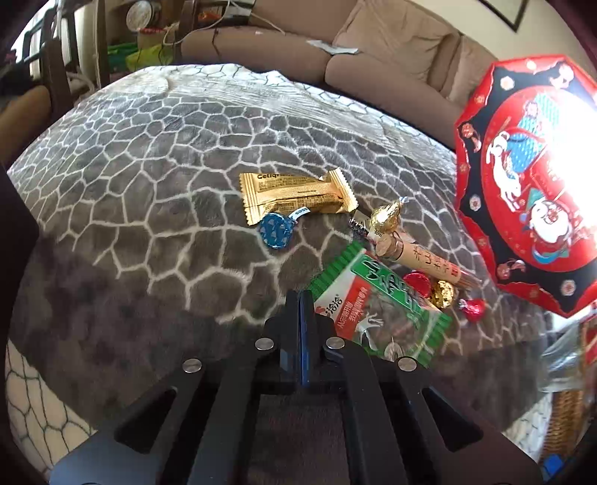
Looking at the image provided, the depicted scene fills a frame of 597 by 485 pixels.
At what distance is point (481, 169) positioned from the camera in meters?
0.185

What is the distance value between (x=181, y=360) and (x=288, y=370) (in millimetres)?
65

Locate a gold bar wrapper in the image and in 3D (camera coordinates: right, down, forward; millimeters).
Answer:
(294, 194), at (-2, -31, 156)

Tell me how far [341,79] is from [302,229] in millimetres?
767

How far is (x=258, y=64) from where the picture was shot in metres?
0.647

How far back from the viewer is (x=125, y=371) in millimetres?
81

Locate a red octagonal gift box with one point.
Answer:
[529, 179]

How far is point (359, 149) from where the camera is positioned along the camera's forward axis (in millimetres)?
240

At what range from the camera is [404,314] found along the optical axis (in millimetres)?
124

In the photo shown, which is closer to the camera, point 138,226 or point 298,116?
point 138,226

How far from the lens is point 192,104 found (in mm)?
225

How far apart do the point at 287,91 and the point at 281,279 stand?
28.4cm

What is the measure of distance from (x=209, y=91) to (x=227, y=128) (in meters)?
0.110

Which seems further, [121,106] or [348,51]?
[348,51]

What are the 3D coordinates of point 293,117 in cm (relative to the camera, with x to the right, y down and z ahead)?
(-0.5, -14.5, 24.6)

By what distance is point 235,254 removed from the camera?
136mm

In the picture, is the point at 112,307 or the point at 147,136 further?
the point at 147,136

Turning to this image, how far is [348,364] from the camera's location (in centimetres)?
6.7

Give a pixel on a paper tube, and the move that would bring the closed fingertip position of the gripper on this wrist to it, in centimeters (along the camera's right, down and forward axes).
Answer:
(421,261), offset (8.3, -2.1, 0.7)

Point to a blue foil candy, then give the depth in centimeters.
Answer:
[276,231], 14.1 centimeters

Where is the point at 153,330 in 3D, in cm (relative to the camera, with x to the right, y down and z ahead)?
(-7.7, 4.8, 9.9)

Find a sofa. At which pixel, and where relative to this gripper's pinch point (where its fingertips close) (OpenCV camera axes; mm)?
(335, 56), offset (146, -725, 521)
